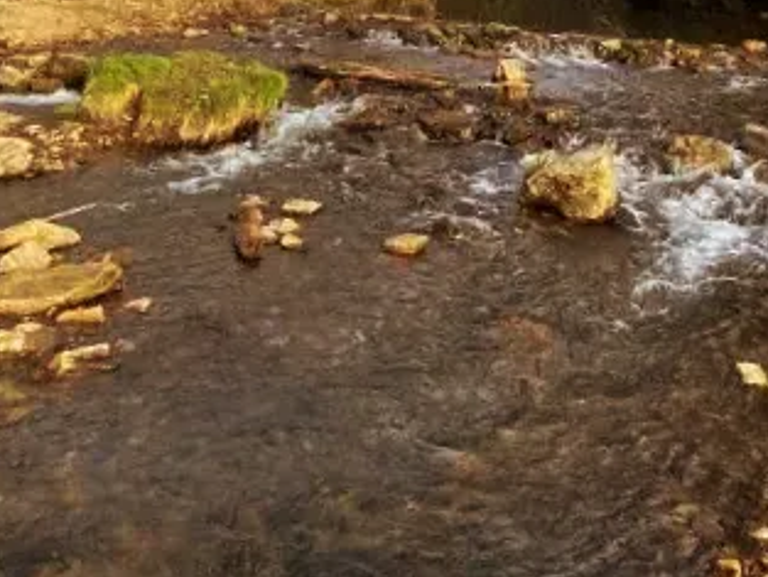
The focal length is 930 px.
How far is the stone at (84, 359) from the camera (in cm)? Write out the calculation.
Endpoints: (48, 367), (113, 350)
Actual span: about 32.7 cm
Apparent span = sqrt((113 - 48)^2 + (367 - 350)^2) = 67 px
Distance from the camera = focal length * actual span / apparent span = 930 * 32.7 / 67 = 453.9 cm
